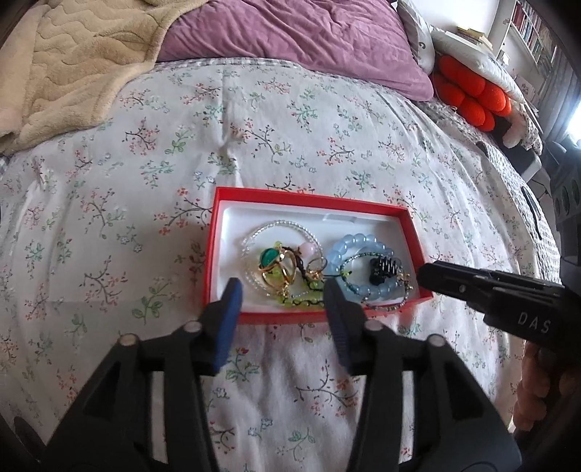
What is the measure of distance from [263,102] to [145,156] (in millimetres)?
177

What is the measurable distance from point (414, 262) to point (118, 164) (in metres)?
0.354

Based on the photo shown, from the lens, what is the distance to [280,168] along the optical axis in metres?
0.259

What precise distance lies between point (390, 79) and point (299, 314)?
656mm

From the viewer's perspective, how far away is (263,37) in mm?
367

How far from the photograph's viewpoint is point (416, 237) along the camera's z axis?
18.1 cm

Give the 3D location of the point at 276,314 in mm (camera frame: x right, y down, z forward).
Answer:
(-3, 51, 128)

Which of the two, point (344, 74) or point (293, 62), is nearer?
point (293, 62)

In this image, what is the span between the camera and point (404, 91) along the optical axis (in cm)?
51.1

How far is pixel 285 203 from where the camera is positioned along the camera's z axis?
0.181 meters

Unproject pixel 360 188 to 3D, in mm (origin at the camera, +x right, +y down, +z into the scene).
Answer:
(98, -50, 264)

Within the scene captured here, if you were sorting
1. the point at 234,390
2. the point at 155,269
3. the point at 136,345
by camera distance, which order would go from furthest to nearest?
the point at 155,269, the point at 234,390, the point at 136,345

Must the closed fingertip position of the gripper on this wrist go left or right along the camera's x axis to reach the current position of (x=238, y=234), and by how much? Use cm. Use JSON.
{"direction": "left", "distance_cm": 3.3}

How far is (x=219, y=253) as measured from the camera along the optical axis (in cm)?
15.1

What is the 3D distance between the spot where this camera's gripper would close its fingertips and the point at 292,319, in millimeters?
35

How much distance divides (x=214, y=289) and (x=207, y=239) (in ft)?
0.226

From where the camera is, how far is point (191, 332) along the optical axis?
0.071 meters

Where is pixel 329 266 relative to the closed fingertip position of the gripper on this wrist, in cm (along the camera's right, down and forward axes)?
(3.7, -0.6, 3.4)

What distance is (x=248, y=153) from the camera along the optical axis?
0.258 metres

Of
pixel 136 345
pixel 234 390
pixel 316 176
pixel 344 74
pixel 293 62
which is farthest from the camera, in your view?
pixel 344 74

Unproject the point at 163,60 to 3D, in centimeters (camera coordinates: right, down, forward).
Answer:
(-27.5, -39.2, 35.6)

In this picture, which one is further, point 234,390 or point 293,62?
point 293,62

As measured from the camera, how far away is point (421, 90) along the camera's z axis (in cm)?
50.5

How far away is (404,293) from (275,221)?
0.416 feet

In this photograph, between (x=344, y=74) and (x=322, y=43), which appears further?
(x=344, y=74)

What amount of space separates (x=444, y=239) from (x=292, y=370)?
26.6 centimetres

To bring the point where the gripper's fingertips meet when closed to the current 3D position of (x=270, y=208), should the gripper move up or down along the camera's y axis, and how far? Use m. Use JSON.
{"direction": "up", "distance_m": 0.051}
